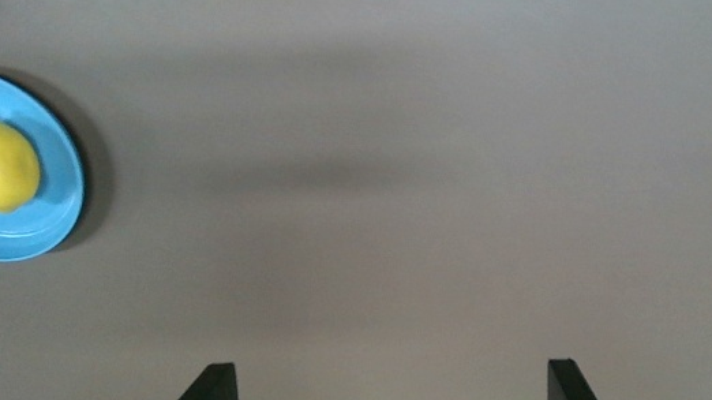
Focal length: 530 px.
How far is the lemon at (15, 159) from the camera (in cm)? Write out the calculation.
Physical size ≈ 7.7 cm
Opposite edges: (15, 129), (15, 209)
Apparent size = 209 - 129 = 80 px
Depth = focal length × physical size / apparent size = 530 × 7.7 / 80 = 51.0 cm
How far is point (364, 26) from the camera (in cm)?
48.2
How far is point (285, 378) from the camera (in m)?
0.62
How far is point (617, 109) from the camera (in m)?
0.51
